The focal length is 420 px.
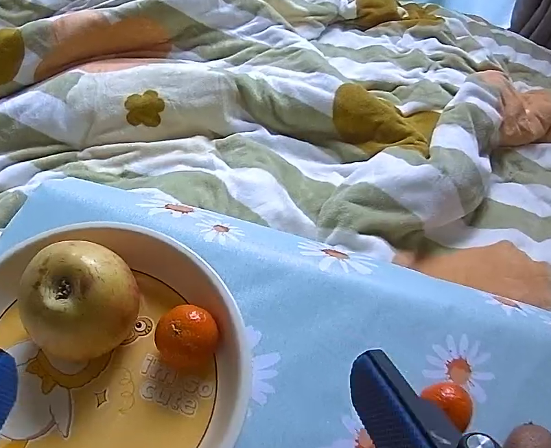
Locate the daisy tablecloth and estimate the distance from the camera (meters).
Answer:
(317, 319), 0.270 meters

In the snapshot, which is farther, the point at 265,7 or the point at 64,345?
the point at 265,7

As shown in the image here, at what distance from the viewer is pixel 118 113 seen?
0.627 meters

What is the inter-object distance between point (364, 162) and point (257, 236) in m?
0.342

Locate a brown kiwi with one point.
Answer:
(533, 443)

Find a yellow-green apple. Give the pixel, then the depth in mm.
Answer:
(80, 302), 199 mm

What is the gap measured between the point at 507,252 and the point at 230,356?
441 millimetres

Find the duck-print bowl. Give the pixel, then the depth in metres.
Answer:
[235,319], 0.227 metres

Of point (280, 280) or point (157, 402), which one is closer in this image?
point (157, 402)

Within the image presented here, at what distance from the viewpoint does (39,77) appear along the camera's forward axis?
671 millimetres

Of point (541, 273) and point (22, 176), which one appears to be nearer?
point (541, 273)

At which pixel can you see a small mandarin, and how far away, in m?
[186,337], 0.218 m

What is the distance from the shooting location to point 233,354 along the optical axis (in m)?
0.221

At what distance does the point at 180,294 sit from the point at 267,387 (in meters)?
0.080

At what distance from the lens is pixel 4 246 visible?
11.27 inches

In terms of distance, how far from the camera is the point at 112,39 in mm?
694

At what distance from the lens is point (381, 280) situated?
292 millimetres

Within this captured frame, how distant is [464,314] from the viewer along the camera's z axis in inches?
10.91

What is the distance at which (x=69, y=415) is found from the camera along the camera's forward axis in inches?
8.32

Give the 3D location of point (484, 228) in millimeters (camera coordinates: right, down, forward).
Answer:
(308, 4, 562)

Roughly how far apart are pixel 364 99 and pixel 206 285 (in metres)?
0.482

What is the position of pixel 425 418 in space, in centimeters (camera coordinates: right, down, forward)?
(3.6, 4.3, 8.5)
